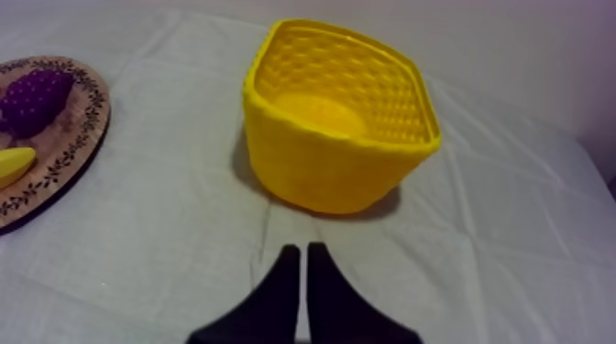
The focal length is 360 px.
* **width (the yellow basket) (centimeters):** 16.0
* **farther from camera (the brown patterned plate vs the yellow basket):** yellow basket
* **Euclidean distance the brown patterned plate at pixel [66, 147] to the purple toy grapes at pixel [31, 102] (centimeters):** 6.9
